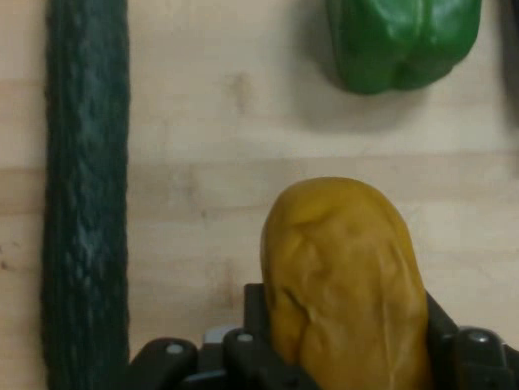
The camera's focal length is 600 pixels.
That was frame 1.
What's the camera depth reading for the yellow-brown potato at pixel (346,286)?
about 15.0 cm
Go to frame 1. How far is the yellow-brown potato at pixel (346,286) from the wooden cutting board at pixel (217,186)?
about 14.6 cm
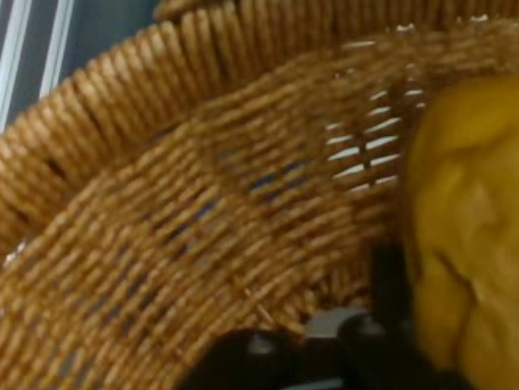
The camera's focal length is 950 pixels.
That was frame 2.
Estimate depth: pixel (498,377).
about 14.5 cm
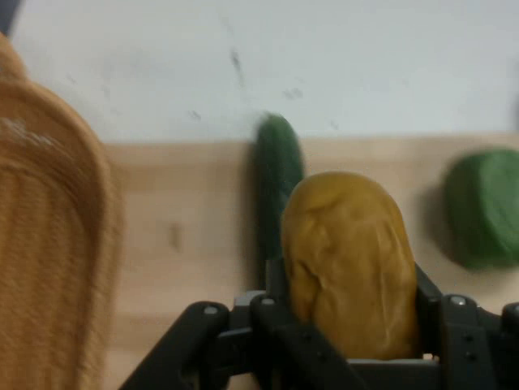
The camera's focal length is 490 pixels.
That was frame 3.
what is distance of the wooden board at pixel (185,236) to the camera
about 36.8 cm
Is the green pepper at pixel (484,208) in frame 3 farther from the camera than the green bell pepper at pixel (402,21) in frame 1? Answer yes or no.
yes
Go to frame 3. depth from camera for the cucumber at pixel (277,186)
about 34.0 cm
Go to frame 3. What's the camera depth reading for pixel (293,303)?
about 14.7 cm
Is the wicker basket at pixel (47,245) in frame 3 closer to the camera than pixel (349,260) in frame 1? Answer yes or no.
no
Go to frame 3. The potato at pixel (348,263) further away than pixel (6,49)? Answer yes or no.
no
